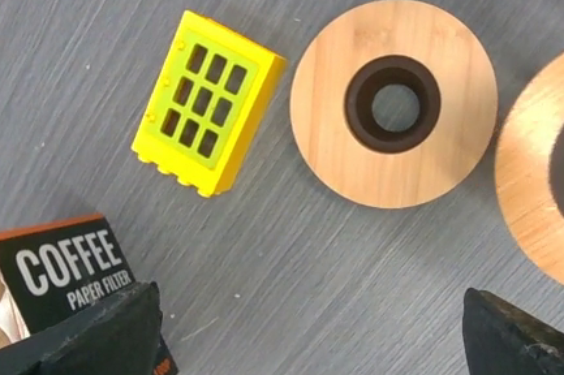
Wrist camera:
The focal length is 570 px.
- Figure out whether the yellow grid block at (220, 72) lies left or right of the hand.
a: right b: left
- b: left
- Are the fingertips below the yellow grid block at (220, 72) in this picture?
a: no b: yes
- b: yes
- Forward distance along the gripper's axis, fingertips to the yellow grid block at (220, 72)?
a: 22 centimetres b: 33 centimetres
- a: 22 centimetres
